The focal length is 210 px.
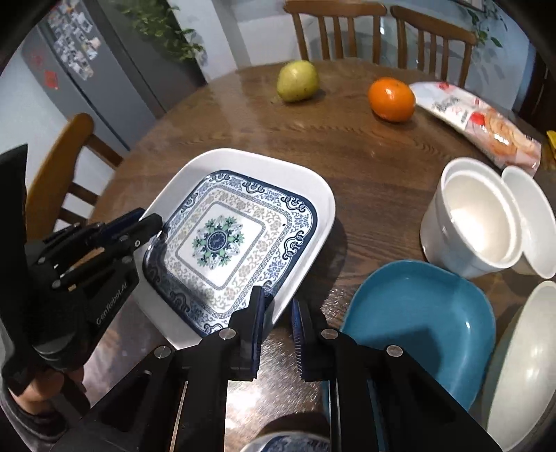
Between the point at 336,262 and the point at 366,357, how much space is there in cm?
9.9

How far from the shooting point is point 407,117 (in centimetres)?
19.3

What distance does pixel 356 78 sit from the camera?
27.2cm

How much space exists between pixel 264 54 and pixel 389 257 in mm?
1339

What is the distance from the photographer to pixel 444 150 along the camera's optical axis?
184 mm

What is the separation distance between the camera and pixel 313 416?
0.115 meters

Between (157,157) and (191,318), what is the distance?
0.265 m

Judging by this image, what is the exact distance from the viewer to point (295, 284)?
12.3 centimetres

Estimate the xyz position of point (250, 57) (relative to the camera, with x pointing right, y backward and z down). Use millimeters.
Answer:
(-153, -945, -1092)

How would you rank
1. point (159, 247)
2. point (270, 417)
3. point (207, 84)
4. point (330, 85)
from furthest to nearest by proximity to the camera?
point (207, 84) > point (330, 85) > point (159, 247) > point (270, 417)

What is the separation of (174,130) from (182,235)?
0.253 meters

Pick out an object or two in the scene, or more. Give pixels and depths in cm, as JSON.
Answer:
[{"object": "blue dish", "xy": [420, 323], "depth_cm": 12.4}]

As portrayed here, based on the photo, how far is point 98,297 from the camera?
76 millimetres

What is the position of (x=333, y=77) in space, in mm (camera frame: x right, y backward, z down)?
(98, -282, -275)

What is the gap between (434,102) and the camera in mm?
194

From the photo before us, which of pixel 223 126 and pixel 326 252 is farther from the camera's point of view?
pixel 223 126

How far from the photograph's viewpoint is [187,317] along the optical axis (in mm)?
141

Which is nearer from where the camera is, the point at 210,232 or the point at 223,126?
the point at 210,232
